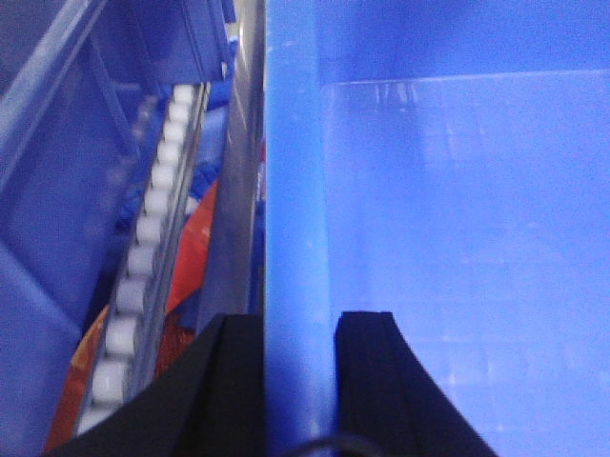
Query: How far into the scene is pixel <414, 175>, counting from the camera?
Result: 29.6 cm
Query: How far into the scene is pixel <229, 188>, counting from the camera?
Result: 38.9 cm
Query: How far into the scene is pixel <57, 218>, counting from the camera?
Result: 32.2 cm
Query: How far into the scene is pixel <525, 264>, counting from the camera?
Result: 26.1 cm
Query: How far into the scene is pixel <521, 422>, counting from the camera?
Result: 24.3 cm
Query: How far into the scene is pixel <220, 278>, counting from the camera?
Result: 34.5 cm
